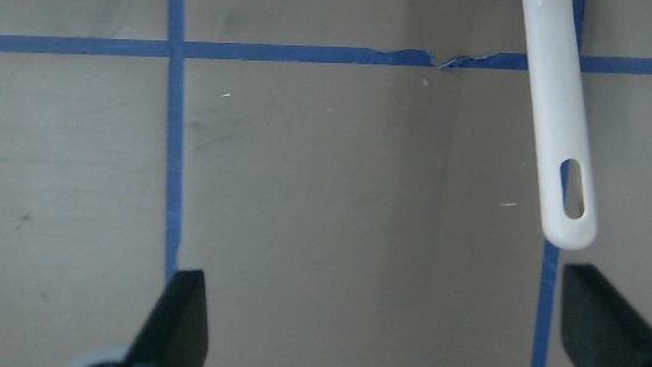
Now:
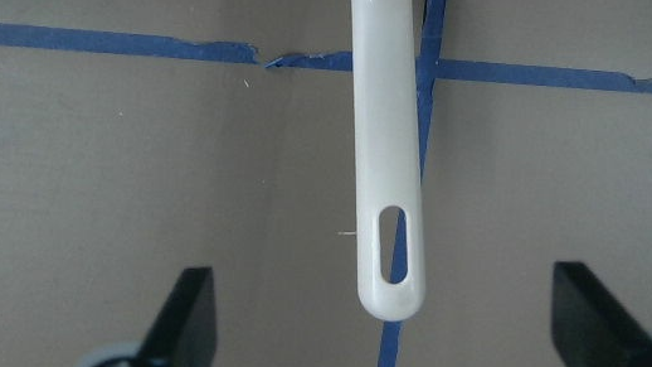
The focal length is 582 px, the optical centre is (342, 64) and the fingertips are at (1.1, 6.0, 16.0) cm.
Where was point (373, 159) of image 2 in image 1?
[552, 124]
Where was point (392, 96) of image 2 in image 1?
[562, 77]
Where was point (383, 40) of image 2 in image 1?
[552, 35]
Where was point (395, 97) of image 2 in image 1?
[565, 77]
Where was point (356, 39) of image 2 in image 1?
[530, 35]
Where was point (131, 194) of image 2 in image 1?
[336, 173]
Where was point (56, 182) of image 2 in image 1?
[279, 164]
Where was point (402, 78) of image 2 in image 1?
[569, 63]
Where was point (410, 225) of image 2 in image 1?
[585, 174]
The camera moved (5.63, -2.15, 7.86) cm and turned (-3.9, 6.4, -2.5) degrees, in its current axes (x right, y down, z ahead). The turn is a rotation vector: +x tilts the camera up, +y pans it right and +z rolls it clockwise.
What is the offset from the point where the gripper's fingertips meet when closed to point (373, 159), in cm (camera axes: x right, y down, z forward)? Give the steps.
In image 1: (552, 124)
Lens distortion: small
Without the rotation = (552, 124) rotated by (3.9, -6.4, 2.5) degrees = (478, 90)
Parallax in x = 478 - 373 = 105 px
Pixels from centre = 478 - 342 = 136 px
Depth = (focal length × move right - pixels from centre × move ahead) / parallax = (582 × 5.63 - 136 × 7.86) / 105 = (3276.66 - 1068.96) / 105 = 2207.7 / 105 = 21.0 cm
Right of the camera = (x - centre x) × depth / focal length = (373 - 342) × 21.0 / 582 = 1.1 cm
Down from the camera = (y - centre y) × depth / focal length = (159 - 64) × 21.0 / 582 = 3.4 cm
From the fingertips = (right, down, depth) - fingertips = (1.1, 3.4, 21.0) - (1.1, 6.0, 16.0) = (0.0, -2.6, 5.0) cm
Between the fingers? no
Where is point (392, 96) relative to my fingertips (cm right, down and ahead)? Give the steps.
In image 1: (562, 77)
Lens distortion: small
Without the rotation = (562, 77) rotated by (3.9, -6.4, 2.5) degrees = (491, 45)
Parallax in x = 491 - 392 = 99 px
Pixels from centre = 491 - 342 = 149 px
Depth = (focal length × move right - pixels from centre × move ahead) / parallax = (582 × 5.63 - 149 × 7.86) / 99 = (3276.66 - 1171.14) / 99 = 2105.52 / 99 = 21.3 cm
Right of the camera = (x - centre x) × depth / focal length = (392 - 342) × 21.3 / 582 = 1.8 cm
Down from the camera = (y - centre y) × depth / focal length = (96 - 64) × 21.3 / 582 = 1.2 cm
From the fingertips = (right, down, depth) - fingertips = (1.8, 1.2, 21.3) - (1.1, 6.0, 16.0) = (0.7, -4.8, 5.3) cm
Between the fingers? no
